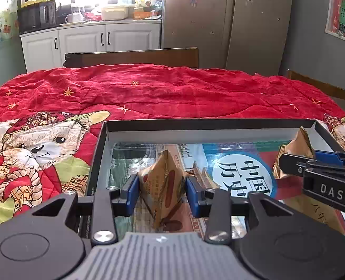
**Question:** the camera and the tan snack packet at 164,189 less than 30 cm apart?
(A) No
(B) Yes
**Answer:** B

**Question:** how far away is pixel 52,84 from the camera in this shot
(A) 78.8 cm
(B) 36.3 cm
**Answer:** B

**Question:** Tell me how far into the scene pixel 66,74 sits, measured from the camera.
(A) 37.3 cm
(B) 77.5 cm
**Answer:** A

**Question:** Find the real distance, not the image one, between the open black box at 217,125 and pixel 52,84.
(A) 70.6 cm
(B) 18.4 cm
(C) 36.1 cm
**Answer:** C

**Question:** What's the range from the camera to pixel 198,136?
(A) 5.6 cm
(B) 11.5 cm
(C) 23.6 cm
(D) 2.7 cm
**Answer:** C

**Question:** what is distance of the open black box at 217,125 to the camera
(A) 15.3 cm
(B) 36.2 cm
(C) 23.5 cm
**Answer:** C

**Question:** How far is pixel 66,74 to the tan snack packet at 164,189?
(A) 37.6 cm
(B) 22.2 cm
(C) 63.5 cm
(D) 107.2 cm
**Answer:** A

